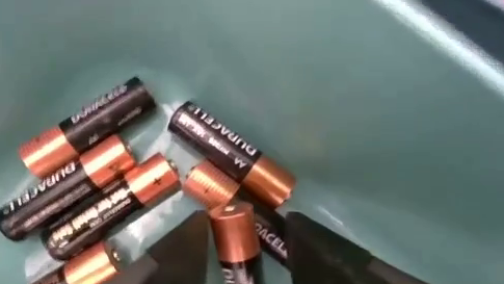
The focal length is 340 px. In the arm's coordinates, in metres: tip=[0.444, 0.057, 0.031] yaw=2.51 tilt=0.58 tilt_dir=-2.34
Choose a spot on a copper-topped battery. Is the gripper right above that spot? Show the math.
Copper-topped battery: at (235, 278)
Where the gripper would land: (248, 231)
Error right in the image ≈ -0.006 m
Error up in the image ≈ -0.014 m
Image right, in the arm's axes = (cos(yaw), sin(yaw)) = (cos(2.51), sin(2.51)) = (-0.807, 0.590)
Image up, in the arm's axes = (-sin(yaw), cos(yaw)) = (-0.590, -0.807)
Move = error right · image right + error up · image up = -0.006 · (-0.807, 0.590) + (-0.014) · (-0.590, -0.807) = (0.013, 0.008) m
Target = tip + move = (0.444, 0.057) + (0.013, 0.008) = (0.457, 0.065) m
Distance to move = √(0.013² + 0.008²) = 0.015 m
Lined up (within 0.02 m)? 0.015 < 0.02, so yes
